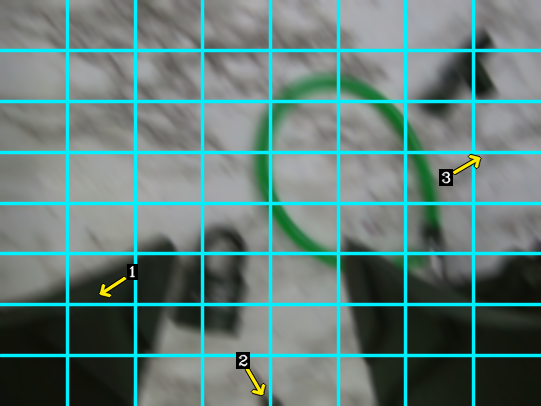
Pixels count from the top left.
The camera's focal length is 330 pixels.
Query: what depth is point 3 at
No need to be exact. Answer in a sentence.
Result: Point 3 sits 16 inches from the camera.
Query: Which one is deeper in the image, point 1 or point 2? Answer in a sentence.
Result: Between point 2 and point 1, the one lying at greater depth is point 2.
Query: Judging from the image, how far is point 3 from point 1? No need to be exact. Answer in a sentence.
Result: distance from point 3 to point 1 is roughly 18 inches
